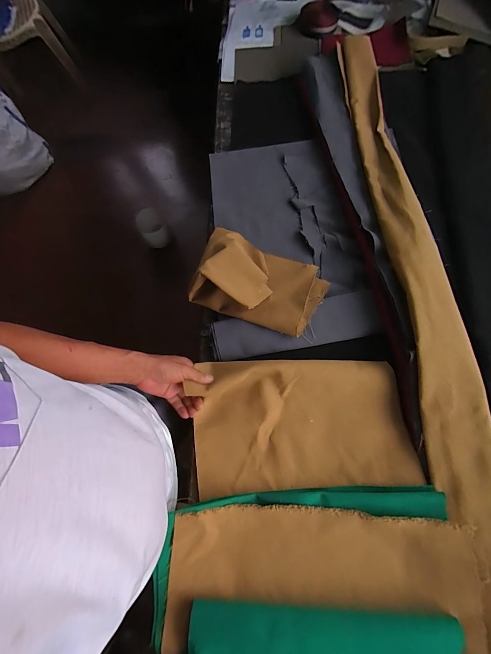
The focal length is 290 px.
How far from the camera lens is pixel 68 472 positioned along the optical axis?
23.1 centimetres

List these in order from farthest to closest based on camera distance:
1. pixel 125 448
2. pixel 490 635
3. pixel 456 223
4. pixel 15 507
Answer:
pixel 456 223 → pixel 490 635 → pixel 125 448 → pixel 15 507

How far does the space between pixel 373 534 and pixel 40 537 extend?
47.4 cm

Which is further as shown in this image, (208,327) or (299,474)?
(208,327)

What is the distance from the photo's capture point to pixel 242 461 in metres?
0.522

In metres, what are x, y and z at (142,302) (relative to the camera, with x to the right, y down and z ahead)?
(-0.695, -0.164, 1.976)

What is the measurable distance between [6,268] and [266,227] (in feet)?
5.945

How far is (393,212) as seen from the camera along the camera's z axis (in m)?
0.584

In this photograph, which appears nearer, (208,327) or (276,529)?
(276,529)

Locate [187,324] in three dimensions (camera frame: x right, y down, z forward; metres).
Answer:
(-0.435, -0.022, 2.192)

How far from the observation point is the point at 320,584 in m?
0.453

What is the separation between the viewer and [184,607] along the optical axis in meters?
0.457

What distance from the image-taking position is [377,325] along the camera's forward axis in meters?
0.551

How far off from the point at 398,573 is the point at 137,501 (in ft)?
1.394

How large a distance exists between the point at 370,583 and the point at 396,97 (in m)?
1.106

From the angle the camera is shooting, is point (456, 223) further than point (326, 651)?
Yes

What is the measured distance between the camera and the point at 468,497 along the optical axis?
0.454 meters

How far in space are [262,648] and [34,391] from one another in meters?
0.507

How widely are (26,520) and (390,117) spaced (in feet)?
3.402

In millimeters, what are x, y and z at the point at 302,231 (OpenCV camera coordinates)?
(126, -213, 651)

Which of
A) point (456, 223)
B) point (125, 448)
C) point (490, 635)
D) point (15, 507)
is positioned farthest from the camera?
point (456, 223)

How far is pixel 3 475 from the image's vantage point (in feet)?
0.608

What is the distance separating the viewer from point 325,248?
629mm
